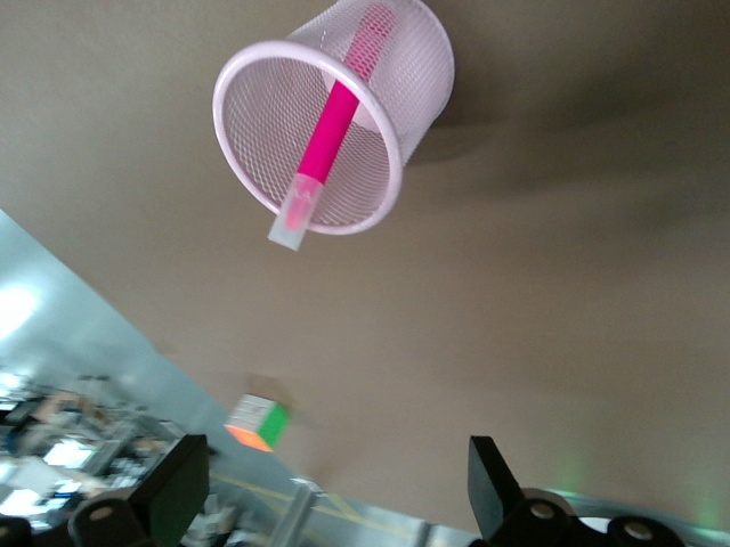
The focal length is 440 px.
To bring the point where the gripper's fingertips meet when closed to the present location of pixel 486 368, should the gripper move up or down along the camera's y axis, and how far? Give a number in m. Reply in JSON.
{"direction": "down", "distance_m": 0.023}

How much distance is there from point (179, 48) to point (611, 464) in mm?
542

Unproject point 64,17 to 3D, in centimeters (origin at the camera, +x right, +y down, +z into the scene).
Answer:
(-20.4, -17.5, 29.5)

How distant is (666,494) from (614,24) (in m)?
0.49

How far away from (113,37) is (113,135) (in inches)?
3.82

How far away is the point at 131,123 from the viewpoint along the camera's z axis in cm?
35.0

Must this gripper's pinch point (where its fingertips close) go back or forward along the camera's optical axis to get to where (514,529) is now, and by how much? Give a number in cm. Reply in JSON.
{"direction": "back", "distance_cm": 6.7}

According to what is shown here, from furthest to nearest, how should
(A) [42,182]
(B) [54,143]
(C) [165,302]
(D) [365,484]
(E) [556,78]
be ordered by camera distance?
(D) [365,484], (C) [165,302], (A) [42,182], (B) [54,143], (E) [556,78]

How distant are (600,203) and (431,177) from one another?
99 mm

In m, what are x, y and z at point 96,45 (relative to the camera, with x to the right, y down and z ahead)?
(-0.188, -0.162, 0.303)

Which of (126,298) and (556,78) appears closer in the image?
(556,78)

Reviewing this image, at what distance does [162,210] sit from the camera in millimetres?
426

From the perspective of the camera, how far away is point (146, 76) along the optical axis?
0.31 metres

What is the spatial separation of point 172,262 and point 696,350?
49.4 centimetres

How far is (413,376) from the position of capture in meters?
0.48

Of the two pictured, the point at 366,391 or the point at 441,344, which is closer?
the point at 441,344

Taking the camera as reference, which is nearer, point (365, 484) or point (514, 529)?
point (514, 529)

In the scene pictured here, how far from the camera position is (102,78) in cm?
32.4

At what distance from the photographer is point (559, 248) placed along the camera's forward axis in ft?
0.93

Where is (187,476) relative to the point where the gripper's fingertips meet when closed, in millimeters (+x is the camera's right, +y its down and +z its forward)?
(-44, -2, -31)

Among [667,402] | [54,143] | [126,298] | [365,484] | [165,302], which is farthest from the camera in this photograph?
[365,484]

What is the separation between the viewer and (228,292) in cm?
49.9

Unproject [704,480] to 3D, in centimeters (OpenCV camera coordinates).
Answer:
(32.0, 19.3, 41.9)

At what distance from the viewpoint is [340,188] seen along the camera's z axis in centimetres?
21.8

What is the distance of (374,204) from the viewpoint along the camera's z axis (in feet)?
0.63

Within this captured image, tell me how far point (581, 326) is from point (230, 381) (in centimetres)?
56.5

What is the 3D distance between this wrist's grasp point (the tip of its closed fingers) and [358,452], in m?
0.63
